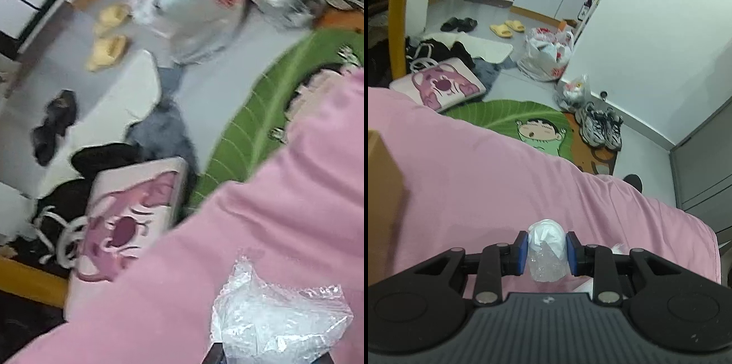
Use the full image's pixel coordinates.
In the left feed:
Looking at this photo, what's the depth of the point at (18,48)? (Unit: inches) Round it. The depth is 111 inches.
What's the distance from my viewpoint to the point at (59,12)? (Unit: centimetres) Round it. It's 258 centimetres away.
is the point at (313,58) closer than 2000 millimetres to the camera Yes.
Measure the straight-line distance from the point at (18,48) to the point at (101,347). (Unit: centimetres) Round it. Close to 281 centimetres.
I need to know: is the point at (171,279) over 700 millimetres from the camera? No.
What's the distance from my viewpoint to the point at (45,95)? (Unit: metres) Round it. Estimated at 2.16 metres.
